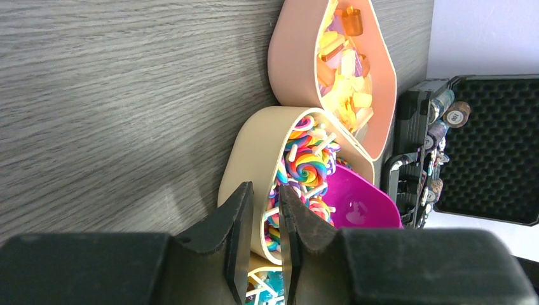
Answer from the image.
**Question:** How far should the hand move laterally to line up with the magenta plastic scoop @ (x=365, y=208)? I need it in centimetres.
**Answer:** right by 9.6 cm

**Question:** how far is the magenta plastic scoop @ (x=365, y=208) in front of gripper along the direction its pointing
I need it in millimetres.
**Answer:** 48 mm

